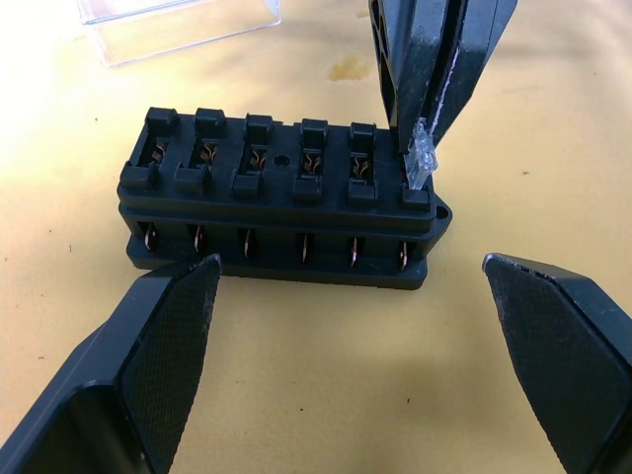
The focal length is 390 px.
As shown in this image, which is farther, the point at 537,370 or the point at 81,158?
the point at 81,158

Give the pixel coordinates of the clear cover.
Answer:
(178, 24)

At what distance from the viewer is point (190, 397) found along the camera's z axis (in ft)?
0.261

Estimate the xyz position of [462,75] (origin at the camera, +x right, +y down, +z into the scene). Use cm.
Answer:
(3.5, -3.7, 9.2)

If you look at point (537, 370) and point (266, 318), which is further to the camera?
point (266, 318)

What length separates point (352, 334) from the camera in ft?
0.379

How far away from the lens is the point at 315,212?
105mm

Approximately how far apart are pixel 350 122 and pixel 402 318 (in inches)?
3.29

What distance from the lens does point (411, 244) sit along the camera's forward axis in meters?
0.112

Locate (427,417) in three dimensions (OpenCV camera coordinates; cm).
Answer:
(3.0, 4.9, 10.2)

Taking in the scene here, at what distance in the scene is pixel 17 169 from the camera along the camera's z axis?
0.470ft

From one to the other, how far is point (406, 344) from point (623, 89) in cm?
16.6

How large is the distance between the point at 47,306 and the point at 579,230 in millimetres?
175

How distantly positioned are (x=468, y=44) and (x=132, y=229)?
0.335ft

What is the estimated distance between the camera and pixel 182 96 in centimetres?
16.7

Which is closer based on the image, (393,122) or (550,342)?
(550,342)

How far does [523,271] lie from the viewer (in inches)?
3.31

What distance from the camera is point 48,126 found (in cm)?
15.6
